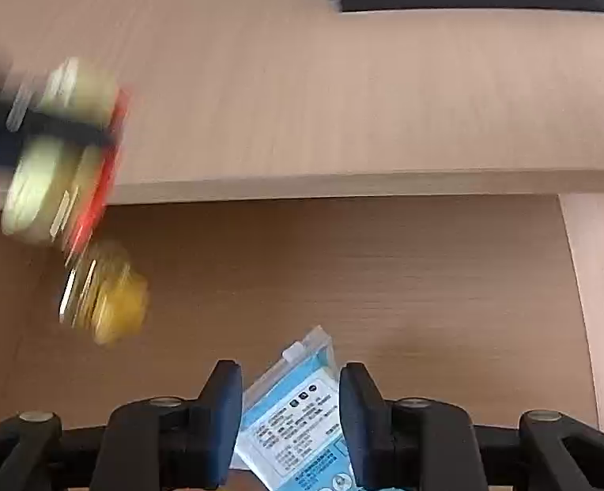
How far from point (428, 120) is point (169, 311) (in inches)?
8.23

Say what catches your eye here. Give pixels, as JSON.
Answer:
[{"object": "blue packet", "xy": [319, 462]}]

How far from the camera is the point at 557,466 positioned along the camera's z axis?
0.073m

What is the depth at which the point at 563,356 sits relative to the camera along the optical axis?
329 mm

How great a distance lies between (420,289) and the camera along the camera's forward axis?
1.209ft

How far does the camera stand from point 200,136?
0.948ft

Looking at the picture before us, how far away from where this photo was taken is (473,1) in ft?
1.088

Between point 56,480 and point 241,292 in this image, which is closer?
point 56,480

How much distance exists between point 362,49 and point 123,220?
22.2 cm

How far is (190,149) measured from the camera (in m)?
0.285

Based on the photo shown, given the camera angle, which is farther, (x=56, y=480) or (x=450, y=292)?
(x=450, y=292)

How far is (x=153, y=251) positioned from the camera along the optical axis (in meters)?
0.410

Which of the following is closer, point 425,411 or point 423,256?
point 425,411

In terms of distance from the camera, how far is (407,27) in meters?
0.328

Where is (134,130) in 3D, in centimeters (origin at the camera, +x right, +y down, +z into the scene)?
(-8.9, -6.1, 30.0)

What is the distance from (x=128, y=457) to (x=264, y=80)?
0.261m

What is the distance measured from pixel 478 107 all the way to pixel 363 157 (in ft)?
0.227

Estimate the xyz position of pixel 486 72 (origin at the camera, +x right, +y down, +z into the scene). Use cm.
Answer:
(10.0, -9.3, 29.8)
